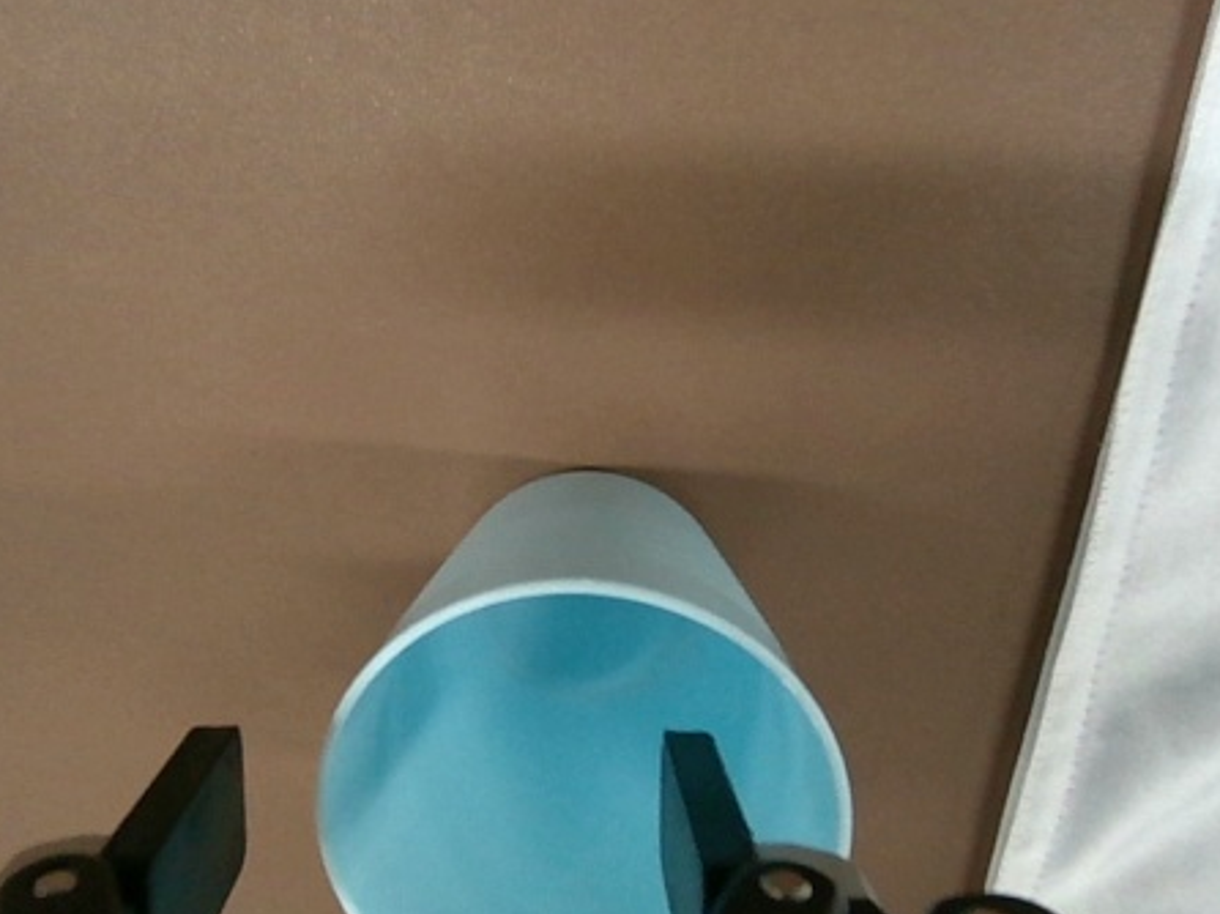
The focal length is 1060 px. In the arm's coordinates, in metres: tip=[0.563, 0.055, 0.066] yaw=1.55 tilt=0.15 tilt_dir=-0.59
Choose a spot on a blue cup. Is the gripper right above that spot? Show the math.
Blue cup: pixel (589, 625)
Where the gripper would land: (494, 628)
Offset right in the picture: about 0.021 m
Offset up in the picture: about -0.001 m
Picture right, in the arm's axes = (cos(yaw), sin(yaw)) = (cos(1.55), sin(1.55)) = (0.021, 1.000)
Picture up, in the arm's axes = (-sin(yaw), cos(yaw)) = (-1.000, 0.021)
Move = offset right * picture right + offset up * picture up = 0.021 * (0.021, 1.000) + (-0.001) * (-1.000, 0.021) = (0.001, 0.021) m
New position = tip + move = (0.563, 0.055) + (0.001, 0.021) = (0.564, 0.076) m
Length of the move = sqrt(0.001^2 + 0.021^2) = 0.021 m
Lined up (within 0.02 m)? 0.021 >= 0.02, so no
